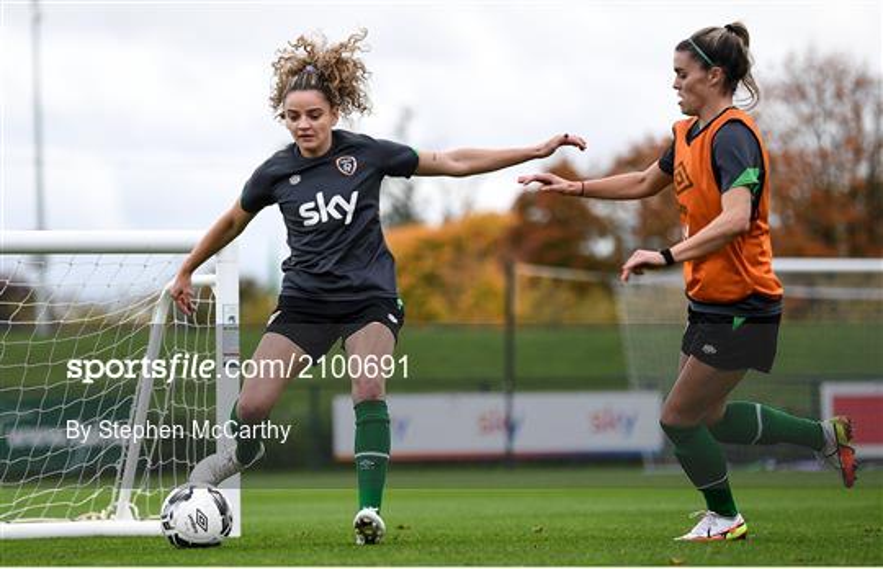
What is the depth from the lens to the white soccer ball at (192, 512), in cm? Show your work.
Opposite edges: (160, 516), (233, 516)
Real size across the view ≈ 34.0 cm
Size in pixels = 233 - 160 = 73 px
Focal length ≈ 3120 px
Depth = focal length × real size / size in pixels = 3120 × 34.0 / 73 = 1453.2 cm
